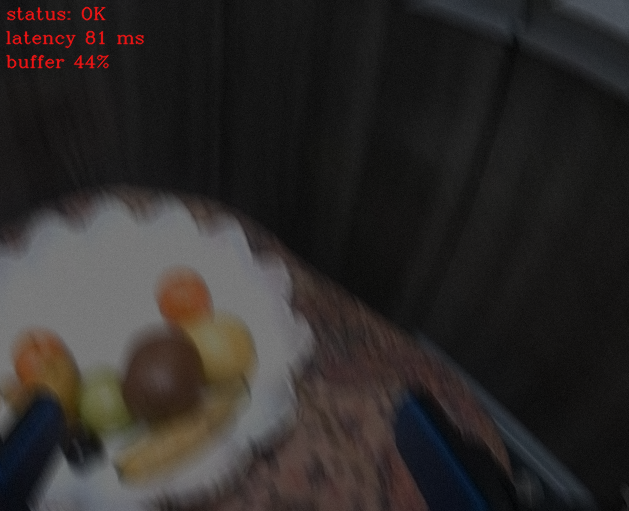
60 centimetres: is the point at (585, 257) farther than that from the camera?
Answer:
Nope.
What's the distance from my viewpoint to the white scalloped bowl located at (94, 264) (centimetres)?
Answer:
36.6
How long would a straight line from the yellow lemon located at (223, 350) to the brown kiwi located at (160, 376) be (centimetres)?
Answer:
5.9
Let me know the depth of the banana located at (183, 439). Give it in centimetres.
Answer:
25.3
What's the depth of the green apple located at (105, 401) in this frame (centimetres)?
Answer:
25.4
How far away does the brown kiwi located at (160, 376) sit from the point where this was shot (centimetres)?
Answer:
24.0
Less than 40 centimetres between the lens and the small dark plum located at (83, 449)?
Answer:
Yep.
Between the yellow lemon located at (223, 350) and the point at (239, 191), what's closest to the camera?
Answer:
yellow lemon located at (223, 350)
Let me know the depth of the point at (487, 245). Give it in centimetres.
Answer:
36.5
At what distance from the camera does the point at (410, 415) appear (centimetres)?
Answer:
10.5
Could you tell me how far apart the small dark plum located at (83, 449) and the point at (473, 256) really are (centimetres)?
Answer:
34.8
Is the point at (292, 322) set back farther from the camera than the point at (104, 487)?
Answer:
Yep.
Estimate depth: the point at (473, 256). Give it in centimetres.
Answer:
38.0
